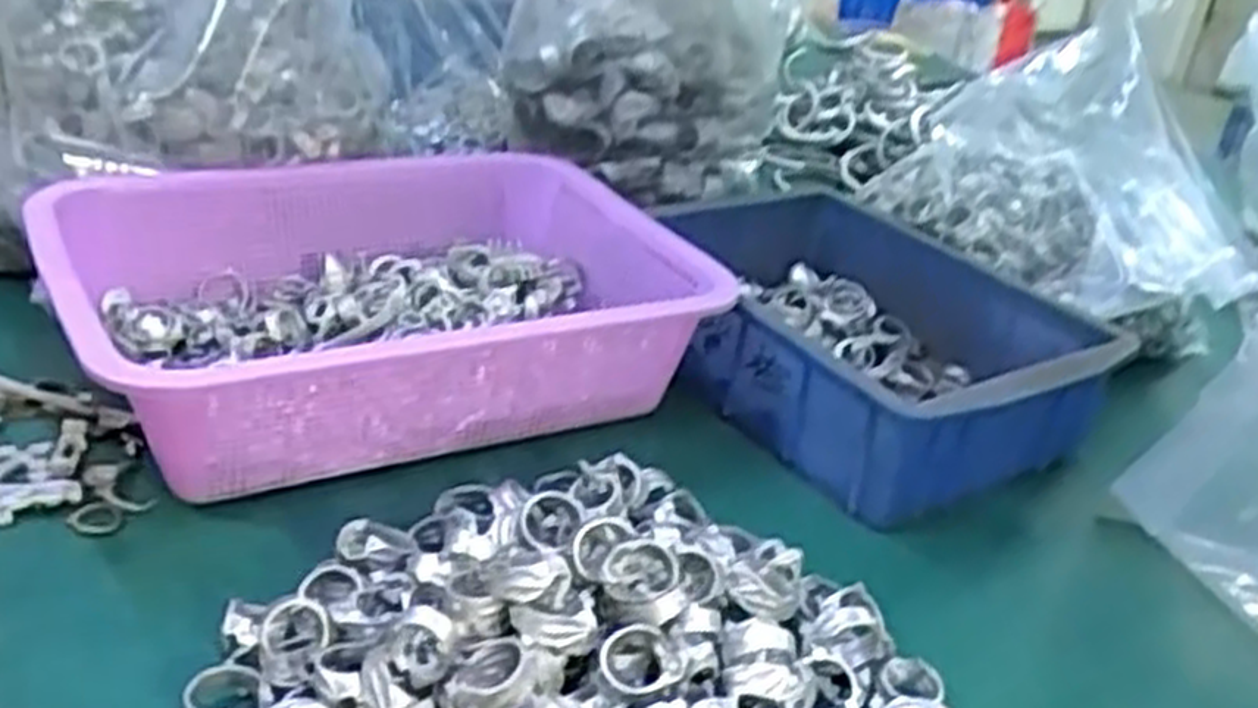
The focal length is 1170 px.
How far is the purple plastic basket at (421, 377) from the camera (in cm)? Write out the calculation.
Edges: (67, 341), (736, 296)
Real size ≈ 34.5 cm
Size in pixels = √((736 − 67)² + (341 − 296)²) = 671 px
Depth = focal length × real size / size in pixels = 1170 × 34.5 / 671 = 60.2 cm
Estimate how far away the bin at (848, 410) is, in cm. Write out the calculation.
Edges: (653, 210), (1092, 420)
Real size ≈ 27.3 cm
Size in pixels = √((1092 − 653)² + (420 − 210)²) = 487 px
Depth = focal length × real size / size in pixels = 1170 × 27.3 / 487 = 65.6 cm
